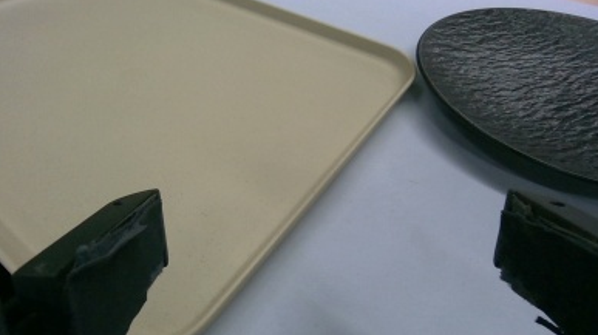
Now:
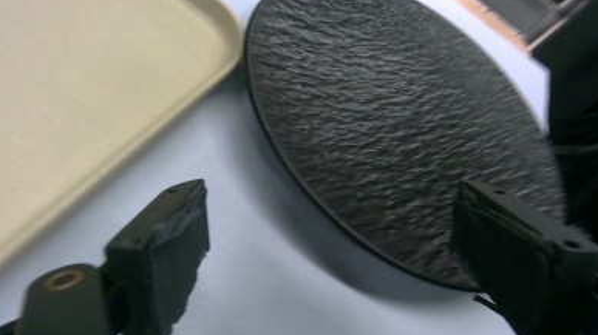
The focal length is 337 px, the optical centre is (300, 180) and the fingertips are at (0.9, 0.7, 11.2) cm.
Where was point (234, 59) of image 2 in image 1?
[411, 76]
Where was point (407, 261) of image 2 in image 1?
[593, 178]
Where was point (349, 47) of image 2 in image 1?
[490, 56]
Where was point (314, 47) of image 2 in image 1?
[463, 60]
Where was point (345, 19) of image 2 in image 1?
[481, 38]
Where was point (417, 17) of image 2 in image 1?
[546, 22]
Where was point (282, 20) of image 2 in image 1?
[436, 48]
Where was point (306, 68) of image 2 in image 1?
[462, 74]
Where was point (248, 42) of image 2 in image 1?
[420, 62]
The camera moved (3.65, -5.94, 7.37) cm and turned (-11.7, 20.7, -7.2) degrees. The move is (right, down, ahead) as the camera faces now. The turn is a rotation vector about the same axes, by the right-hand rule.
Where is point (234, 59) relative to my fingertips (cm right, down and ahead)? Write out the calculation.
Match in image 1: (411, 76)
Lens distortion: small
Without the rotation = (411, 76) rotated by (11.7, -20.7, 7.2) degrees = (306, 11)
Disparity in x = 306 - 234 = 72 px
Pixels from centre = 306 - 300 = 6 px
Depth = (focal length * move right - pixels from centre * move ahead) / disparity = (337 * 3.65 - 6 * 7.37) / 72 = (1230.05 - 44.22) / 72 = 1185.83 / 72 = 16.5 cm
Right of the camera = (x - centre x) * depth / focal length = (234 - 300) * 16.5 / 337 = -3.2 cm
Down from the camera = (y - centre y) * depth / focal length = (59 - 180) * 16.5 / 337 = -5.9 cm
Offset = (right, down, depth) - fingertips = (-3.2, -5.9, 16.5) - (0.9, 0.7, 11.2) = (-4.1, -6.6, 5.3) cm
Between the fingers? no
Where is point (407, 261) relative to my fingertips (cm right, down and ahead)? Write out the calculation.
Match in image 1: (593, 178)
Lens distortion: small
Without the rotation = (593, 178) rotated by (11.7, -20.7, 7.2) degrees = (429, 138)
Disparity in y = 138 - 261 = -123 px
Pixels from centre = 138 - 180 = -42 px
Depth = (focal length * move down - pixels from centre * move ahead) / disparity = (337 * (-5.94) - (-42) * 7.37) / (-123) = (-2001.78 - (-309.54)) / (-123) = -1692.24 / (-123) = 13.8 cm
Right of the camera = (x - centre x) * depth / focal length = (407 - 300) * 13.8 / 337 = 4.4 cm
Down from the camera = (y - centre y) * depth / focal length = (261 - 180) * 13.8 / 337 = 3.3 cm
Offset = (right, down, depth) - fingertips = (4.4, 3.3, 13.8) - (0.9, 0.7, 11.2) = (3.5, 2.6, 2.6) cm
Between the fingers? no
